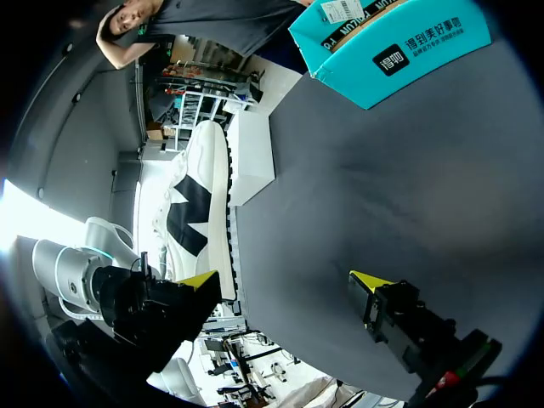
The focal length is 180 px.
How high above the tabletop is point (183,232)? 12.3 inches
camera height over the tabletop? 12.3 inches
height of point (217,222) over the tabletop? 10.5 inches
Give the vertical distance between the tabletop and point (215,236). 10.7 inches
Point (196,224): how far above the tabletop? 11.6 inches
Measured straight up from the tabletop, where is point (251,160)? 3.6 inches
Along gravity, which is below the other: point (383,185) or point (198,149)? Point (383,185)
